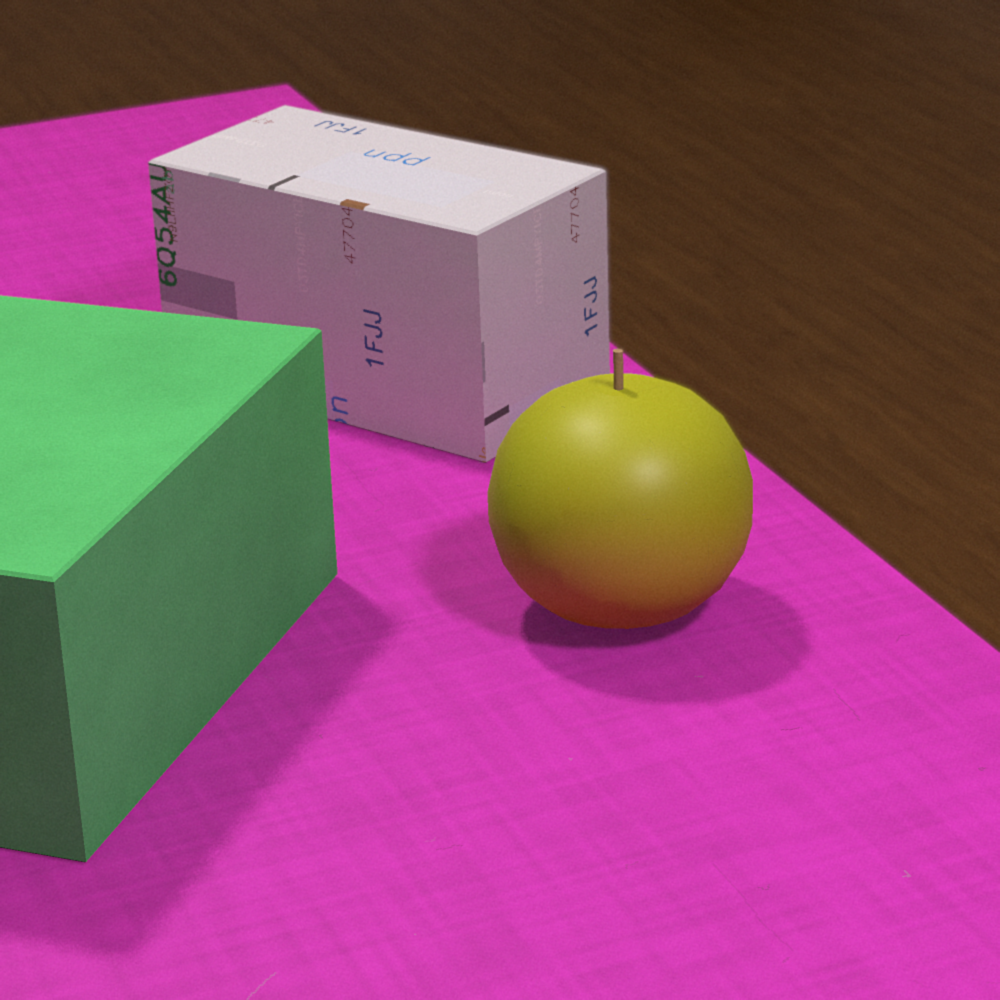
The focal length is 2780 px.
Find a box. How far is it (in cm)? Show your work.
Pixel: (395, 266)
Edges: (155, 238), (608, 328)
Apparent size = sqrt((608 - 155)^2 + (328 - 238)^2) = 462 px
Real size ≈ 14.1 cm
Distance = focal length * real size / apparent size = 2780 * 14.1 / 462 = 84.8 cm
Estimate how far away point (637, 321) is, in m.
2.749
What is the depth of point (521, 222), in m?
0.790
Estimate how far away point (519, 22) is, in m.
3.728
